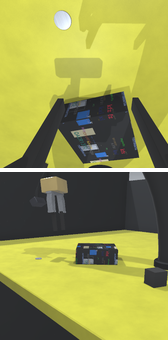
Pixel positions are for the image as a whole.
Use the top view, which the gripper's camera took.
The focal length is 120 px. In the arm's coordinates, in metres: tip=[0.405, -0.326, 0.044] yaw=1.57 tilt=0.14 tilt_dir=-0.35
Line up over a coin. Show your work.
Coin: pixel (62, 20)
Going straight down, the gripper lands at: (100, 62)
Offset right in the image ≈ -0.049 m
Offset up in the image ≈ 0.059 m
Image right, in the arm's axes = (cos(yaw), sin(yaw)) = (cos(1.57), sin(1.57)) = (0.001, 1.000)
Image up, in the arm's axes = (-sin(yaw), cos(yaw)) = (-1.000, 0.001)
Move = offset right × image right + offset up × image up = -0.049 × (0.001, 1.000) + 0.059 × (-1.000, 0.001) = (-0.059, -0.049) m
Goal = tip + move = (0.405, -0.326) + (-0.059, -0.049) = (0.346, -0.375) m
Length of the move = √((-0.059)² + (-0.049)²) = 0.077 m
Already lined up (within 0.02 m)? 0.077 ≥ 0.02, so no
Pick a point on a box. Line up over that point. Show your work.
Box: pixel (99, 129)
Going straight down, the gripper lands at: (100, 62)
Offset right in the image ≈ 0.000 m
Offset up in the image ≈ -0.096 m
Image right, in the arm's axes = (cos(yaw), sin(yaw)) = (cos(1.57), sin(1.57)) = (0.001, 1.000)
Image up, in the arm's axes = (-sin(yaw), cos(yaw)) = (-1.000, 0.001)
Move = offset right × image right + offset up × image up = 0.000 × (0.001, 1.000) + (-0.096) × (-1.000, 0.001) = (0.096, 0.000) m
Goal = tip + move = (0.405, -0.326) + (0.096, 0.000) = (0.501, -0.326) m
Length of the move = √(0.096² + 0.000²) = 0.096 m
Already lined up (within 0.02 m)? 0.096 ≥ 0.02, so no
